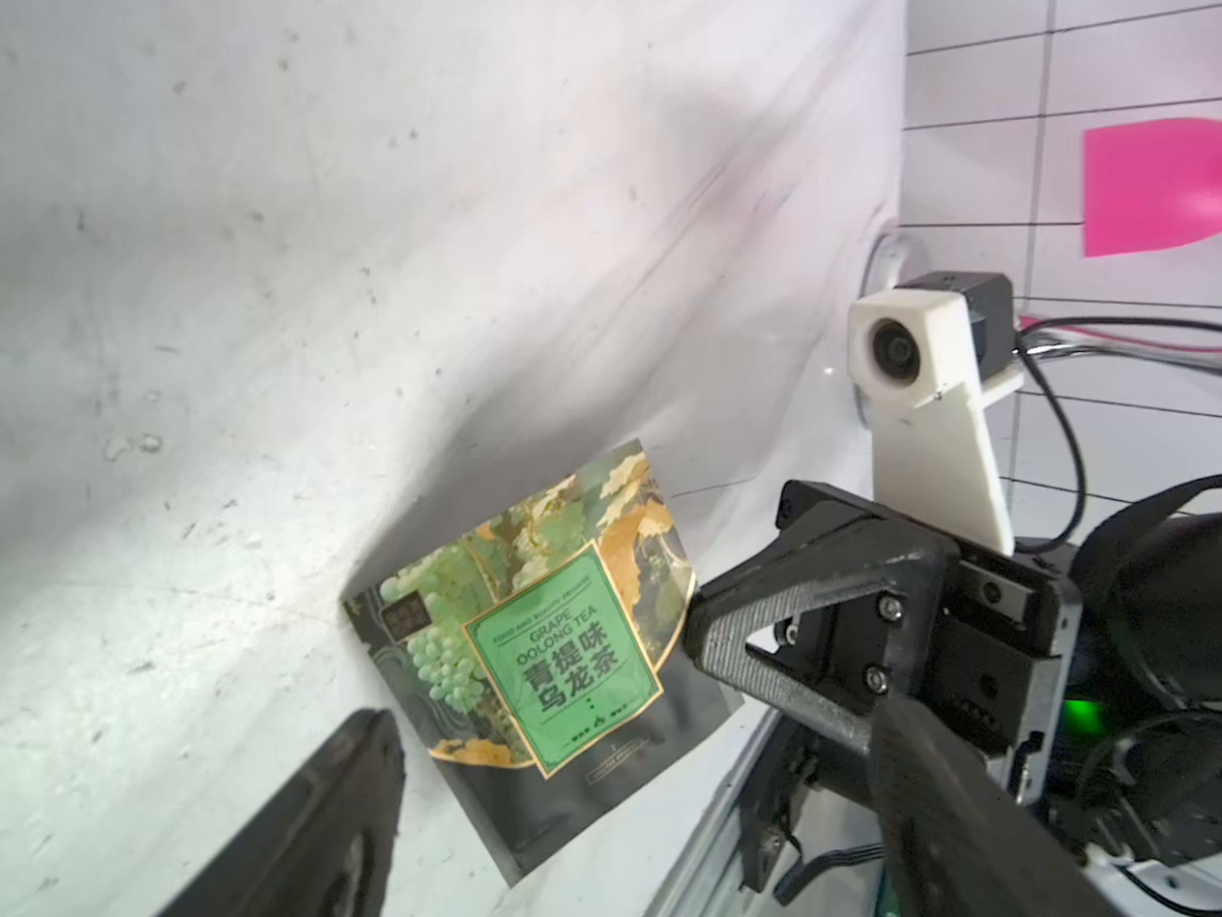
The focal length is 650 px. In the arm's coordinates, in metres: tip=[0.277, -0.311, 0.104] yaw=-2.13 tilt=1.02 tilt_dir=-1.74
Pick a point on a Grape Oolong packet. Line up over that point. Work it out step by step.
Grape Oolong packet: pixel (518, 635)
Going straight down, the gripper lands at: (293, 580)
Gap right in the image ≈ 0.031 m
Gap up in the image ≈ -0.016 m
Image right, in the arm's axes = (cos(yaw), sin(yaw)) = (cos(-2.13), sin(-2.13)) = (-0.531, -0.848)
Image up, in the arm's axes = (-sin(yaw), cos(yaw)) = (0.848, -0.531)
Move = gap right × image right + gap up × image up = 0.031 × (-0.531, -0.848) + (-0.016) × (0.848, -0.531) = (-0.030, -0.018) m
New position = tip + move = (0.277, -0.311) + (-0.030, -0.018) = (0.247, -0.329) m
Distance to move = √((-0.030)² + (-0.018)²) = 0.035 m
Lined up to begin with (within 0.02 m)? 0.035 ≥ 0.02, so no
